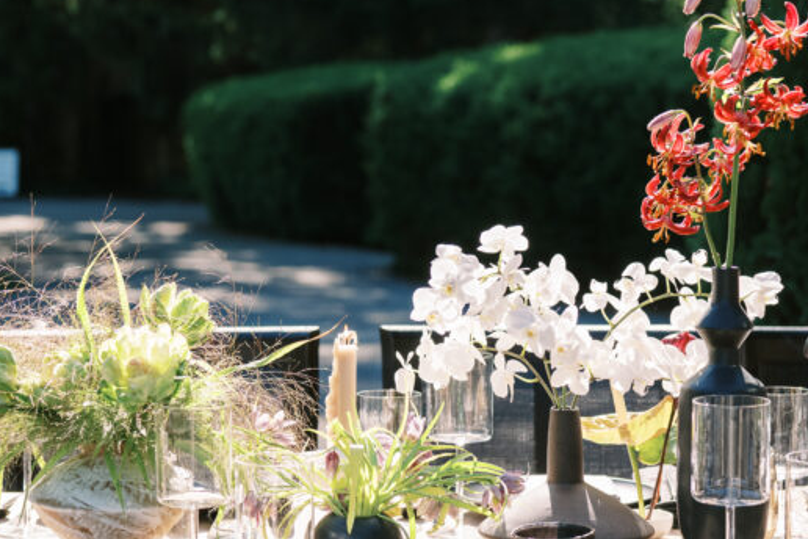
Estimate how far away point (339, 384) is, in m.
2.471
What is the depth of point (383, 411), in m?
2.262
